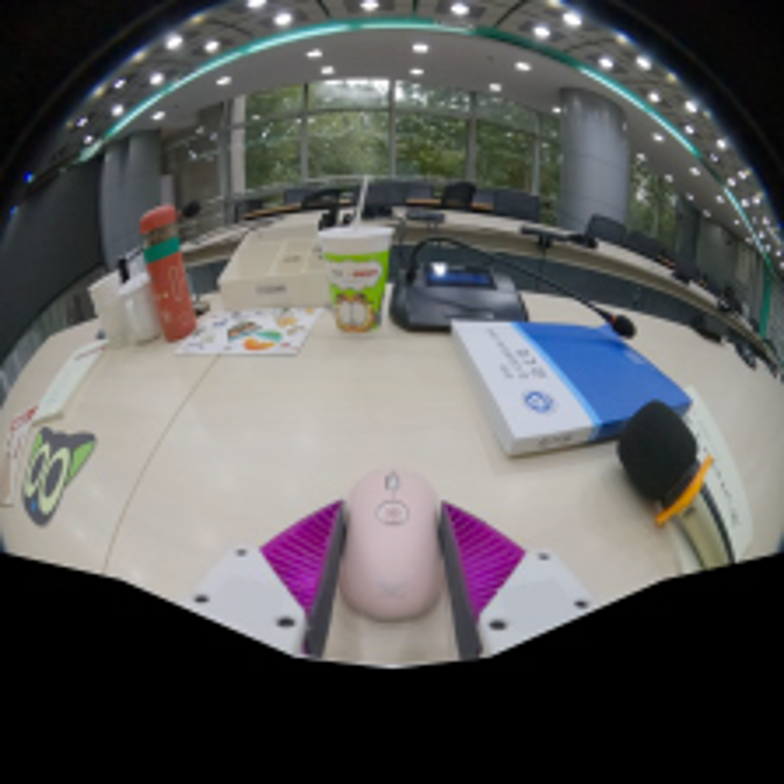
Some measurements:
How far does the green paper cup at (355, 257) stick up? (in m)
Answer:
0.134 m
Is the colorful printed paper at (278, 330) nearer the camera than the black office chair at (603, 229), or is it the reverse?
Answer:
the colorful printed paper
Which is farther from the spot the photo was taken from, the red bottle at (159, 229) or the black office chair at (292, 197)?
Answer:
the black office chair
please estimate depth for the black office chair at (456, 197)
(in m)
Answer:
2.216 m
